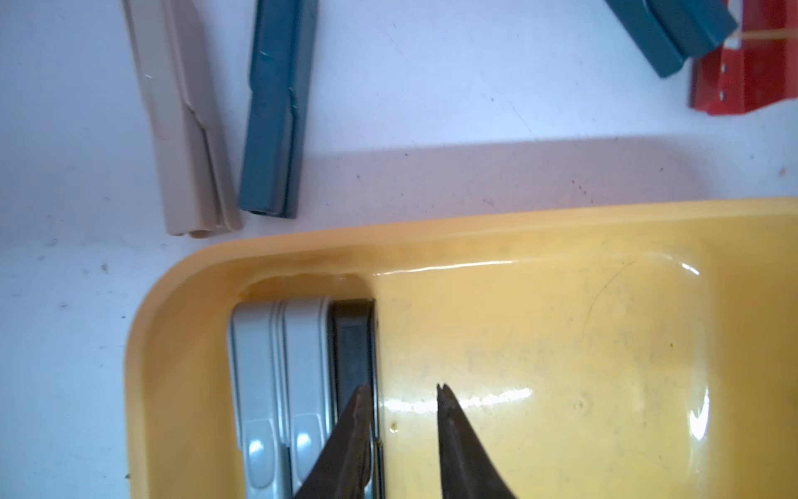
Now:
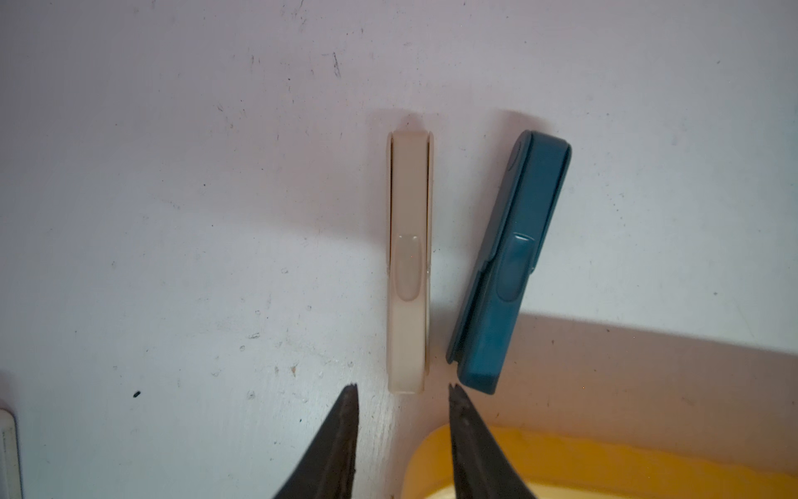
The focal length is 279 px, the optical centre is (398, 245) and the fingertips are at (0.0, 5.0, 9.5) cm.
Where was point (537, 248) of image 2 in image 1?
[291, 63]
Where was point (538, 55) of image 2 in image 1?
out of view
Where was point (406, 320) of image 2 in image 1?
[169, 158]
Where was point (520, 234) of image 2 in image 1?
[267, 50]
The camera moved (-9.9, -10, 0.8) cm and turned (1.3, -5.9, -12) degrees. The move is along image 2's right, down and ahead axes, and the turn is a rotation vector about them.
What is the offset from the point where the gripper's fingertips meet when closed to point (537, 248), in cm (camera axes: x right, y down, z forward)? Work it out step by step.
Same point in image 1: (291, 63)
Lens distortion: small
With the camera's turn undone = (291, 63) rotated by (-1.3, 5.9, 12) degrees = (361, 62)
Shift in y = 62 − 248 = -186 px
Pixels from centre = 62 − 245 = -183 px
Depth = (focal length × move down − pixels from centre × move ahead) / shift = (279 × (-10) − (-183) × 0.8) / (-186) = (-2790 − (-146.4)) / (-186) = -2643.6 / (-186) = 14.2 cm
Right of the camera = (x − centre x) × depth / focal length = (537 − 398) × 14.2 / 279 = 7.1 cm
Down from the camera = (y − centre y) × depth / focal length = (248 − 245) × 14.2 / 279 = 0.2 cm
Offset = (right, down, depth) − fingertips = (7.1, 0.2, 14.2) − (0.0, 5.0, 9.5) = (7.1, -4.8, 4.7) cm
Between the fingers? no
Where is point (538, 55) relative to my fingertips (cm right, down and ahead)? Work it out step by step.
Same point in image 1: out of view, so can't triangulate
Estimated depth ≈ 18.2 cm
Right of the camera ≈ 9.1 cm
Down from the camera ≈ -11.6 cm
Offset = (right, down, depth) − fingertips = (9.1, -11.6, 18.2) − (0.0, 5.0, 9.5) = (9.1, -16.6, 8.7) cm
Between the fingers? no
